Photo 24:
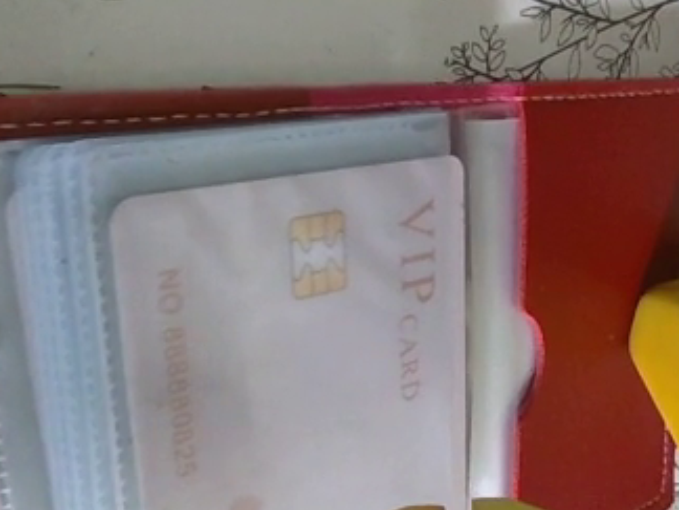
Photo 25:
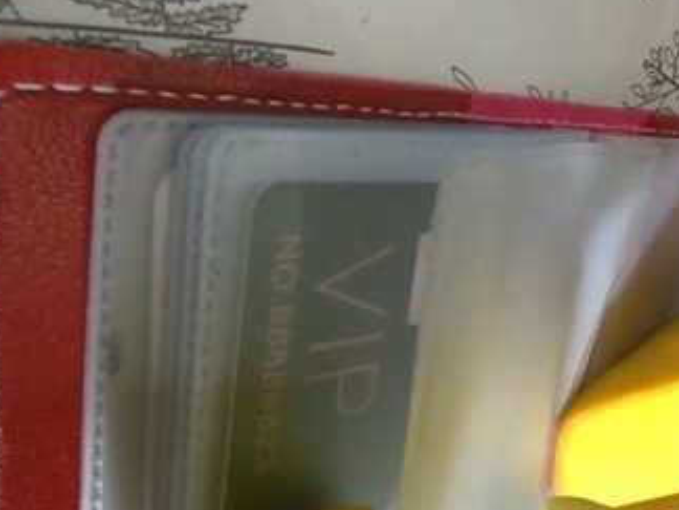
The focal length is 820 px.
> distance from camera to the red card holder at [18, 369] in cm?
7.6 centimetres.
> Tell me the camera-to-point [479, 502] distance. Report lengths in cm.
12.2 centimetres.
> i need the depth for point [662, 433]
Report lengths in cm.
12.4 centimetres.
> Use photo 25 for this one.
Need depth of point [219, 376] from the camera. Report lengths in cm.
8.7 centimetres.
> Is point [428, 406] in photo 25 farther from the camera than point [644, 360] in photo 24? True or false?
False.
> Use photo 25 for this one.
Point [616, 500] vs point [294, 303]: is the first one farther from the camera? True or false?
True.
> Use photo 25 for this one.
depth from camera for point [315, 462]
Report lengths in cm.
9.7 centimetres.
